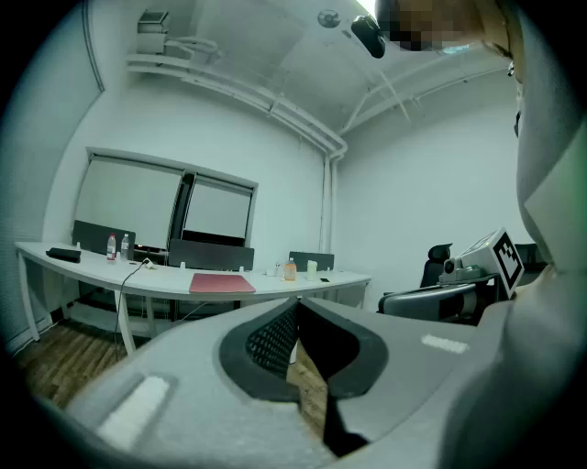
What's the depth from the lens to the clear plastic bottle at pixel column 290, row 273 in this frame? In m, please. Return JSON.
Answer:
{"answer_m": 1.156}
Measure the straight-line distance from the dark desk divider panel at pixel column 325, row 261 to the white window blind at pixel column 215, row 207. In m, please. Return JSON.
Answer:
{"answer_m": 1.559}
